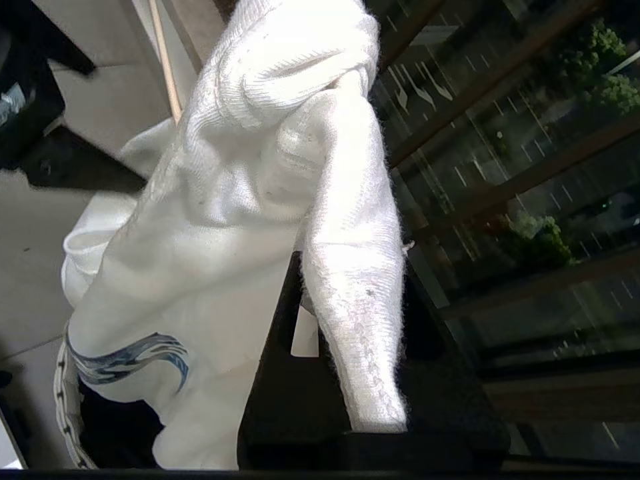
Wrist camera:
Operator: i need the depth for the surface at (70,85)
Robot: 98.6 cm
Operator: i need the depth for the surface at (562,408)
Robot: 58.2 cm
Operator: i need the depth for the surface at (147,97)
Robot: 107.2 cm
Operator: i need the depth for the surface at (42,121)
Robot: 17.5 cm
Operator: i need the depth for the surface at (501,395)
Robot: 63.5 cm
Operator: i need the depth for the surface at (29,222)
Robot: 82.6 cm
